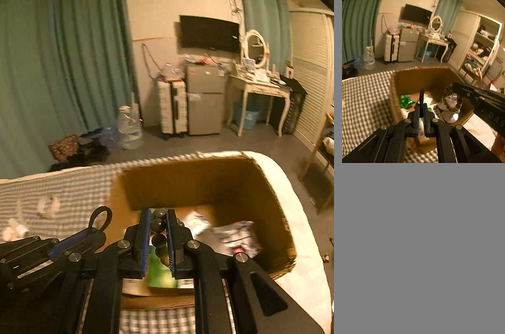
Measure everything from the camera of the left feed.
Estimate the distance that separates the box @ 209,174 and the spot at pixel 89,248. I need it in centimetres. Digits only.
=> 24.3
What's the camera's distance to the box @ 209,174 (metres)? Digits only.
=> 0.298
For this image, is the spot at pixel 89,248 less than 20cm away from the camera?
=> yes
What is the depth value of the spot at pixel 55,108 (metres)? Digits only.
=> 1.350
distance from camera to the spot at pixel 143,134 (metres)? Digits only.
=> 1.840
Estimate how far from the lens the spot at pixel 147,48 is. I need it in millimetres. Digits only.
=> 1407
